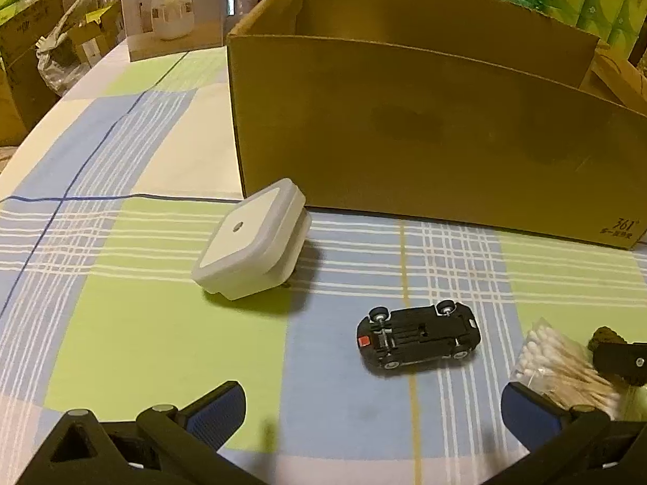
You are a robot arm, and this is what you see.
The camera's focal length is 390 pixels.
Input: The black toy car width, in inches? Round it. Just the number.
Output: 1
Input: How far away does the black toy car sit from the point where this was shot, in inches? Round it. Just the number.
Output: 8
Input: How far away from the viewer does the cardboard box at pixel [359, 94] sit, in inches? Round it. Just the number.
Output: 8
